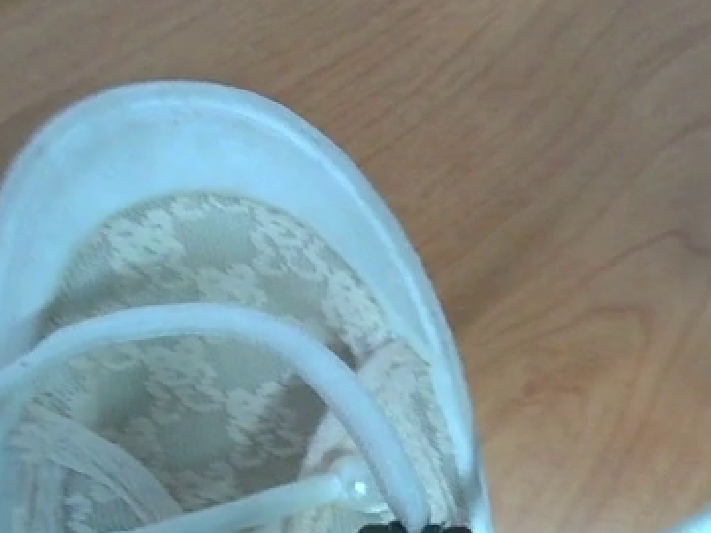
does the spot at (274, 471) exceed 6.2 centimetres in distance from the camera Yes.
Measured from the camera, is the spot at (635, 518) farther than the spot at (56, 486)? Yes.
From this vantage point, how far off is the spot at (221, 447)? Roughly 15.0 centimetres.
